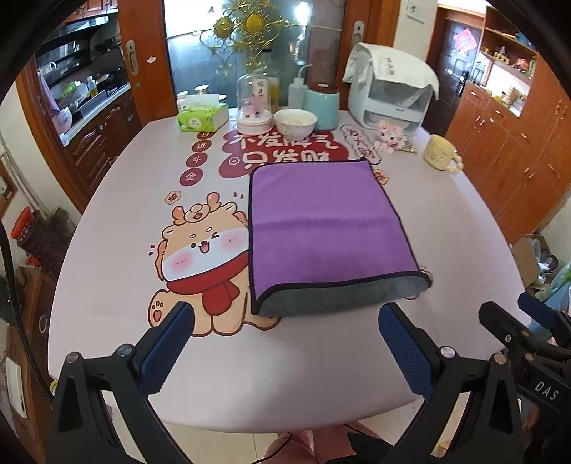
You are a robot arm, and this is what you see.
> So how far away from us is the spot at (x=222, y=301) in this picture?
About 301 millimetres
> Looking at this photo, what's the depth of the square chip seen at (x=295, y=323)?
The camera can't see the square chip from here.
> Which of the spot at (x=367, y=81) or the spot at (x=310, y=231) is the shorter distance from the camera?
The spot at (x=310, y=231)
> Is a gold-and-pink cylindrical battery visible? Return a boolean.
False
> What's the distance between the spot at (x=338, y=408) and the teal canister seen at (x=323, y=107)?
About 661 millimetres
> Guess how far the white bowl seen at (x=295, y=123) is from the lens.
About 531 millimetres
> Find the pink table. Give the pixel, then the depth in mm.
(x=303, y=357), 262 millimetres
